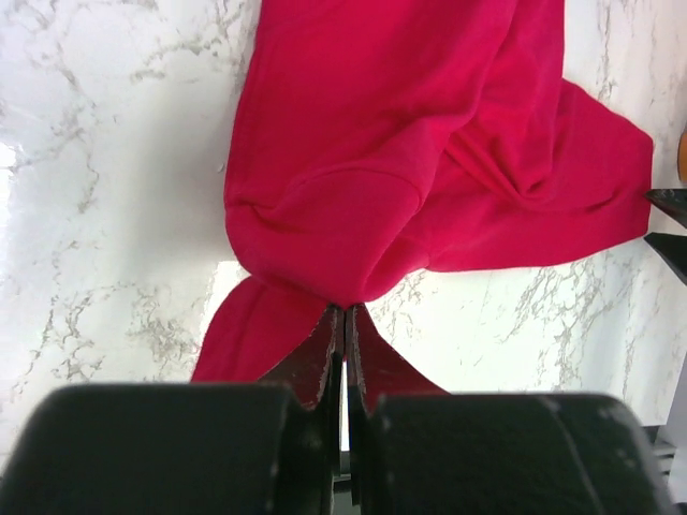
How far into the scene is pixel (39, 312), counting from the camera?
20.3cm
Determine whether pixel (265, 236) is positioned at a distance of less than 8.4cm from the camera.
No
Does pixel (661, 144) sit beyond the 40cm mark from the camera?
Yes
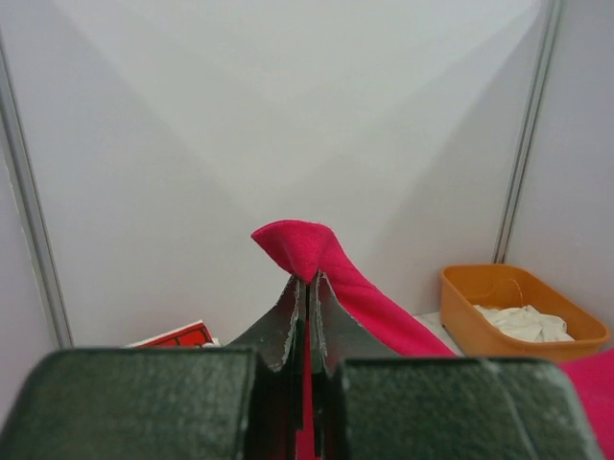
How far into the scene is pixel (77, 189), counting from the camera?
74.4cm
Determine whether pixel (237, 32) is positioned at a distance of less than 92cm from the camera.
Yes
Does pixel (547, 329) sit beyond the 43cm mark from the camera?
Yes
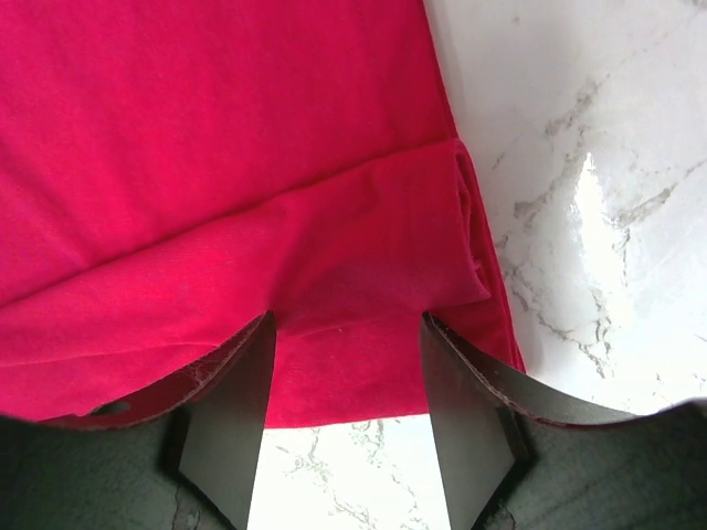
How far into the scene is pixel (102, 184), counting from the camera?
17.9cm
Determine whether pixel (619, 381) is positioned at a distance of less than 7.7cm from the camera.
No
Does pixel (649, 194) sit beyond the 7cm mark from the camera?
Yes
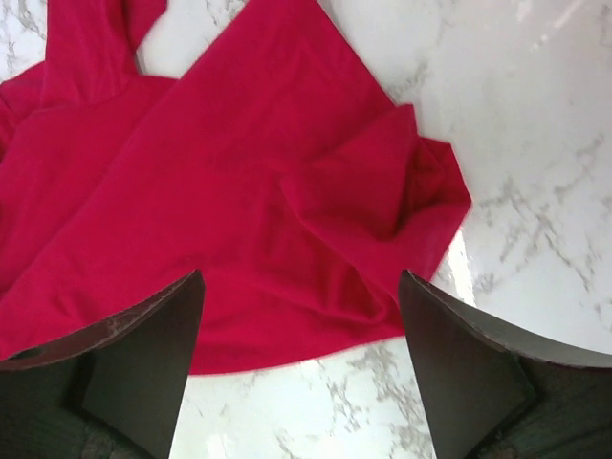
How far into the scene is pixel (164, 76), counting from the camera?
27.5cm
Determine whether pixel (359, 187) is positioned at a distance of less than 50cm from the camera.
Yes
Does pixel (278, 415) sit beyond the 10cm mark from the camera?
Yes
